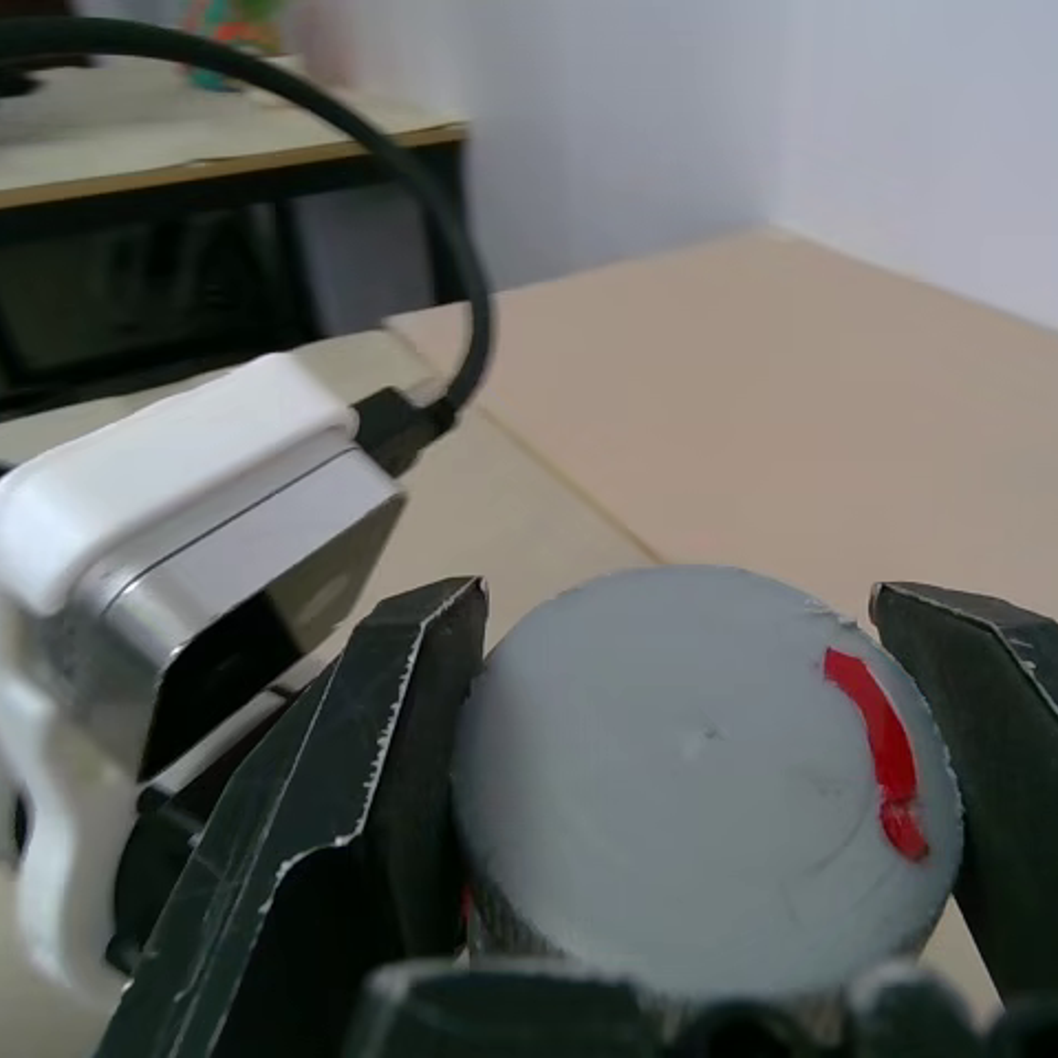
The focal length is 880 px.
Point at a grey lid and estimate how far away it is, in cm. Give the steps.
Pixel: (695, 772)
Opposite edges: (461, 714), (956, 881)
Apparent size = √((956 − 461)² + (881 − 714)²) = 522 px
Real size ≈ 4.5 cm
Distance = focal length × real size / apparent size = 880 × 4.5 / 522 = 7.6 cm
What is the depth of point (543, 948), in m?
0.067
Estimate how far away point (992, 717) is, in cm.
7.3
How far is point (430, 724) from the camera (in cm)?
7.3
